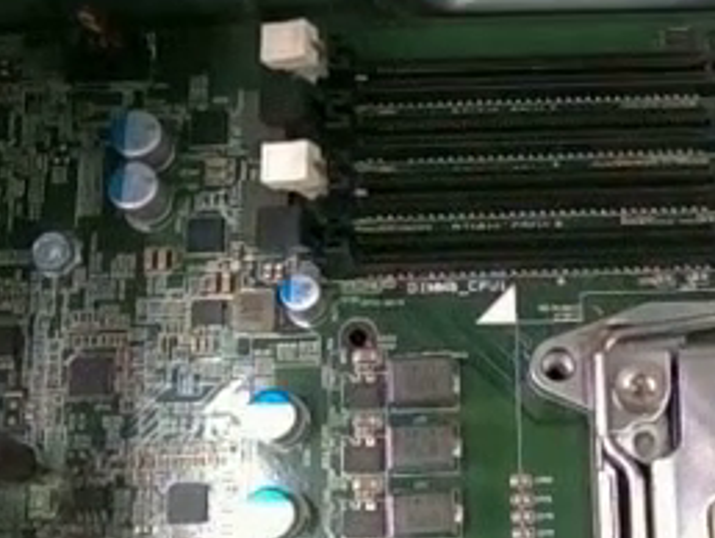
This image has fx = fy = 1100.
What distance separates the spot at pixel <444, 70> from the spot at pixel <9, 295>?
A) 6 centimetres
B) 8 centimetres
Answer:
B
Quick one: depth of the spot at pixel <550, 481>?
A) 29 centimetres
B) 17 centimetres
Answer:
B
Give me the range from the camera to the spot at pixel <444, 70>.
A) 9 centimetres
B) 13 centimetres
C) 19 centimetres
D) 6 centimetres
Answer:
C
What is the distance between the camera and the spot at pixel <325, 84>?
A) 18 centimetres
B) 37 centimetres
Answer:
A
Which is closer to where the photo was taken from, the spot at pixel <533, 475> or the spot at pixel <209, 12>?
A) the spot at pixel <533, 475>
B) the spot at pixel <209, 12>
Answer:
A
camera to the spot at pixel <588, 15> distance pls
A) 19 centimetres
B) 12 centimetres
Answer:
A
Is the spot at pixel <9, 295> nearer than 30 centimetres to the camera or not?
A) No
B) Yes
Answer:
B
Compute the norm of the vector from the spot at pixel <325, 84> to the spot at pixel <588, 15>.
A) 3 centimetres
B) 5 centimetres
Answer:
B
